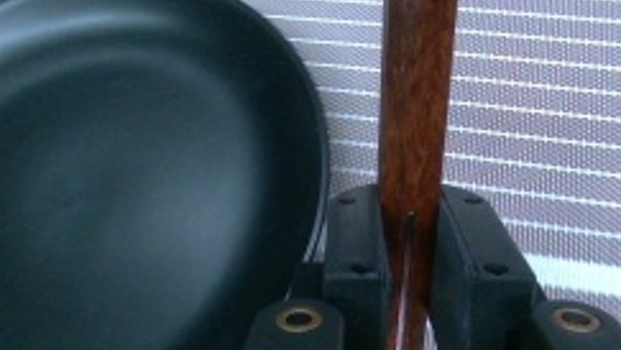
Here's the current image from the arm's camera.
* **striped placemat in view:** Yes.
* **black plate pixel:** (39, 220)
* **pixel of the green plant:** Not in frame.
